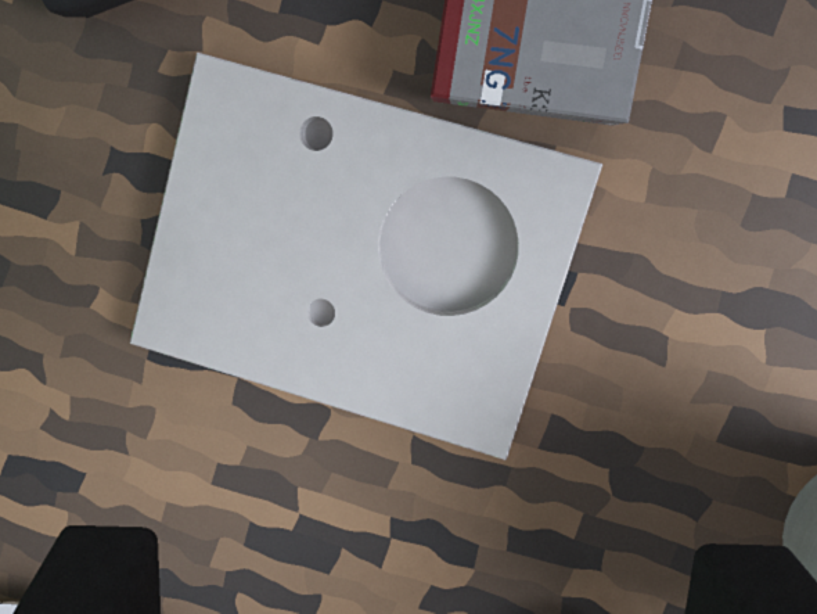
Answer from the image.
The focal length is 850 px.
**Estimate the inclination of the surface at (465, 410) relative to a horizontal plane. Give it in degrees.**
0 degrees

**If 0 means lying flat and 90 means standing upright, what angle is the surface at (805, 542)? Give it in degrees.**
83 degrees

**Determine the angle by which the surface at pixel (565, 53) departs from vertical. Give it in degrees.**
90 degrees

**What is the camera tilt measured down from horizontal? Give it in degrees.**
79 degrees

